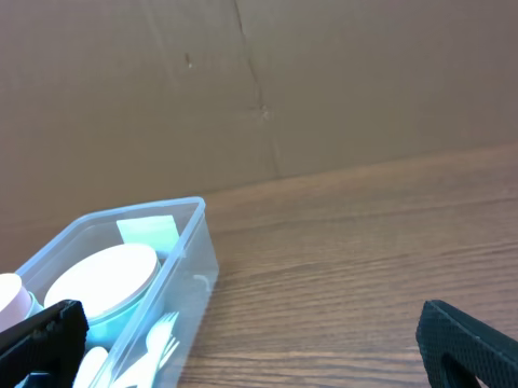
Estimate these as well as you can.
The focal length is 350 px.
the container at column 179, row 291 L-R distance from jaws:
6 cm left
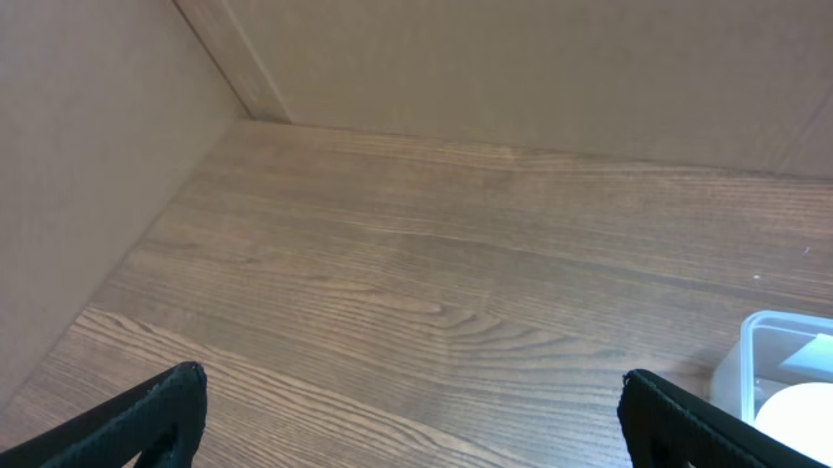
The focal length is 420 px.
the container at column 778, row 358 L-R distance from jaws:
29 cm right
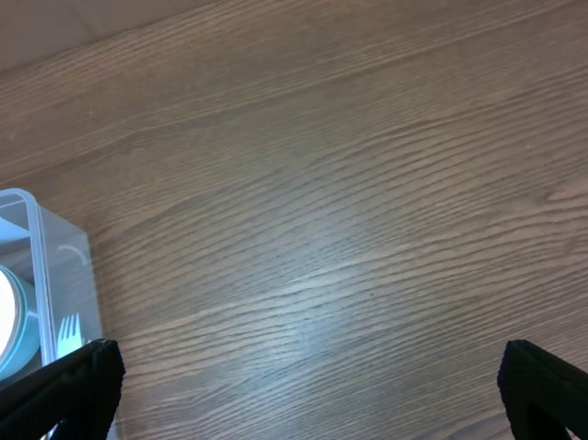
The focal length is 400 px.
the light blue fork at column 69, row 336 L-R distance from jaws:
20 cm left
